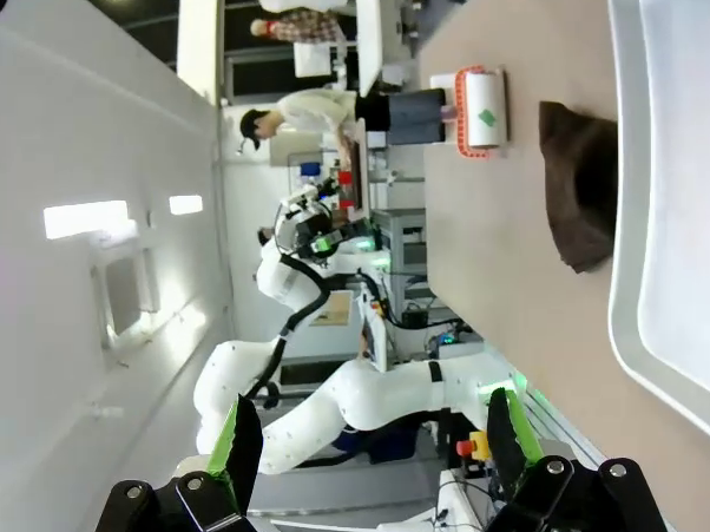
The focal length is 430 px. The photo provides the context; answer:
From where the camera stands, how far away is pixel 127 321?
2826 millimetres

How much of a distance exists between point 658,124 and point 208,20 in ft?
19.347

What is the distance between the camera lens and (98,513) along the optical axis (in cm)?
192.6

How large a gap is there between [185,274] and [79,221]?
200.1 centimetres

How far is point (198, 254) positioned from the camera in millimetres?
4682

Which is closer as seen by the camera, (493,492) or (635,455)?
(635,455)

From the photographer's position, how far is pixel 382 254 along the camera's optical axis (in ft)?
7.830

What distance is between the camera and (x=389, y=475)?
3453mm

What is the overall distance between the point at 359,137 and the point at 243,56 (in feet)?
14.227

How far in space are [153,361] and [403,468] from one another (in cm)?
232.5

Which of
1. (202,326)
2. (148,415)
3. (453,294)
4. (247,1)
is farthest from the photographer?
(247,1)

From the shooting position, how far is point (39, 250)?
182.3cm

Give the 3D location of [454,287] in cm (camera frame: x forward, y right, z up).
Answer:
(87.1, 20.5, -4.3)

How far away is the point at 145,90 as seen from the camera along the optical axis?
3.238 meters

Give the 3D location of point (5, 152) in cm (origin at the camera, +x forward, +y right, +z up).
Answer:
(150.5, -165.4, 54.6)

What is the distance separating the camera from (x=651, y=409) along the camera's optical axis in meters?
0.298

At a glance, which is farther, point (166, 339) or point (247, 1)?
point (247, 1)

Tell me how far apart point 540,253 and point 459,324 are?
2.019 metres

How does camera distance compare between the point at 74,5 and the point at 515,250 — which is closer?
the point at 515,250

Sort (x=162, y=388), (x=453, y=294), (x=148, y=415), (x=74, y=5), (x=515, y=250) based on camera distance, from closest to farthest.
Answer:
(x=515, y=250) → (x=453, y=294) → (x=74, y=5) → (x=148, y=415) → (x=162, y=388)

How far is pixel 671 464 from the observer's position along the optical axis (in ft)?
0.858

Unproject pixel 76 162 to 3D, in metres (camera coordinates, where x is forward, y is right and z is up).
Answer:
(2.199, -1.702, 0.642)

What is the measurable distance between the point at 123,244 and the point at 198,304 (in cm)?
179.5
